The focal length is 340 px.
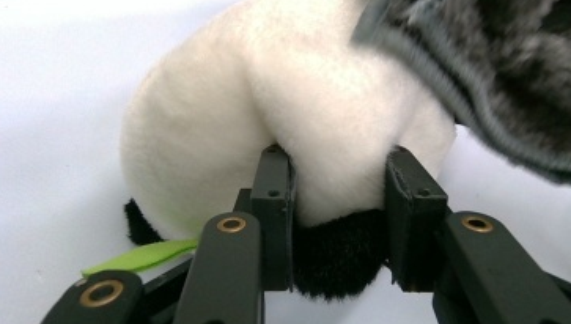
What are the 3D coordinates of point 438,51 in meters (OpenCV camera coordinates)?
(0.051, -0.037, 0.110)

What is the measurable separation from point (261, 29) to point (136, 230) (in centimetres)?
11.5

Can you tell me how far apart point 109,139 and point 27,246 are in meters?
0.060

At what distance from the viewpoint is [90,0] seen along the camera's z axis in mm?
226

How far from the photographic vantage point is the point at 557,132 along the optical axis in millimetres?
128

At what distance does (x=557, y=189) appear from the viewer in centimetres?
34.0

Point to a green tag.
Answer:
[139,255]

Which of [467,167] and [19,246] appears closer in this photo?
[19,246]

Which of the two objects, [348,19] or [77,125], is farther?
[77,125]

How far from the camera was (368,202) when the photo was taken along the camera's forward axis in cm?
9.4

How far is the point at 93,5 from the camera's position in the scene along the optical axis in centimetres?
22.5

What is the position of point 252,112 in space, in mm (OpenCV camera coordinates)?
(-9, -14, 94)

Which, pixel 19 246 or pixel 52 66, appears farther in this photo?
pixel 52 66

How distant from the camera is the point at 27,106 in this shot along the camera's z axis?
0.565ft

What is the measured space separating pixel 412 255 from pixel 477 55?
7.8cm

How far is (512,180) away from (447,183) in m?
0.095

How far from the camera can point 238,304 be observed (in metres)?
0.052

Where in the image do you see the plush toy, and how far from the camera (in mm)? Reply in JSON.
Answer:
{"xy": [285, 106], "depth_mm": 89}

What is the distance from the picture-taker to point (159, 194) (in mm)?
124
